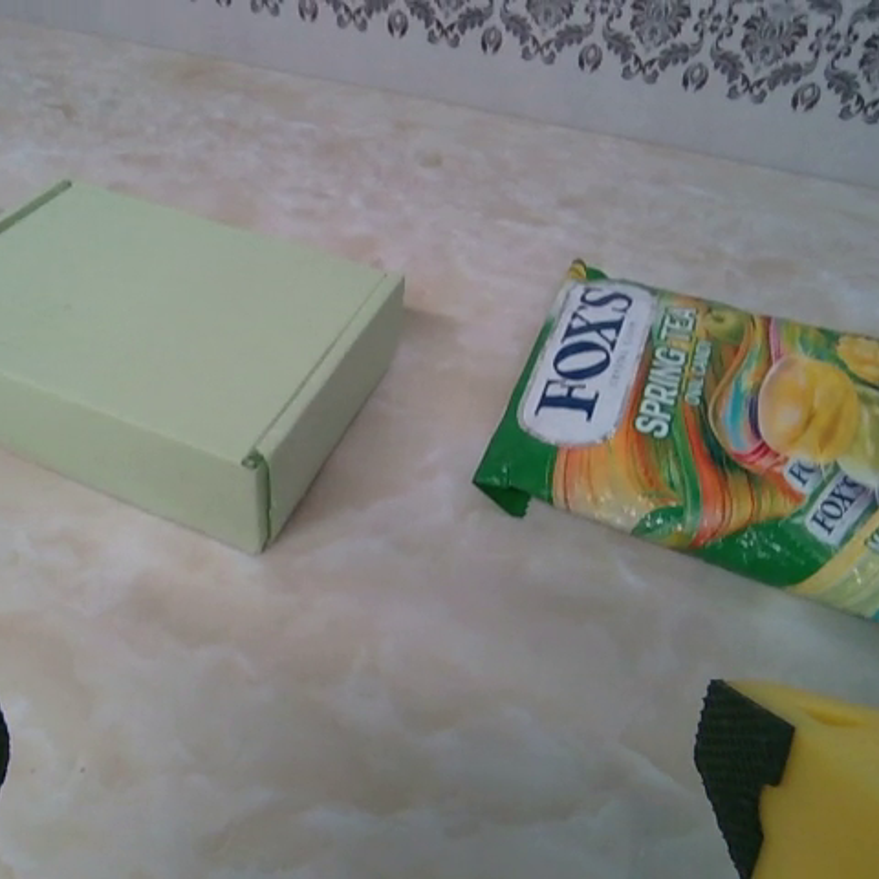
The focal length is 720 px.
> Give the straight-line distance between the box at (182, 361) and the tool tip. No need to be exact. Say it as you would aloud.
Six inches
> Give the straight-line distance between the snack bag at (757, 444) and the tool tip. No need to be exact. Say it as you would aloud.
Eight inches
